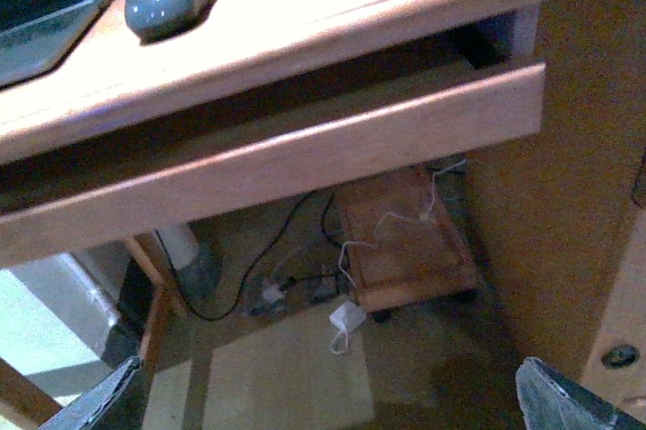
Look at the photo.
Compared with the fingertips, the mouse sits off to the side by 11.7 centimeters to the left.
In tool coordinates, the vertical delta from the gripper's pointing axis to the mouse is 6.7 centimeters up.
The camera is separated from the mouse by 36.0 centimeters.
